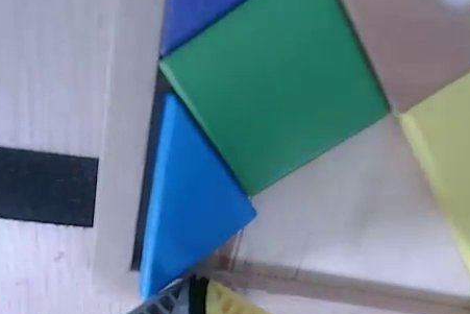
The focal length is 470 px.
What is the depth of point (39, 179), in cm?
11.0
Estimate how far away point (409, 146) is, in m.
0.111
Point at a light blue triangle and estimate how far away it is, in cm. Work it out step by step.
Location: (188, 207)
Edge pixels: (148, 194), (252, 207)
Size in the image = sqrt((252 - 148)^2 + (207 - 194)^2) = 105 px
Real size ≈ 2.4 cm
Depth = focal length * real size / size in the image = 470 * 2.4 / 105 = 10.7 cm
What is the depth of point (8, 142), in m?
0.105
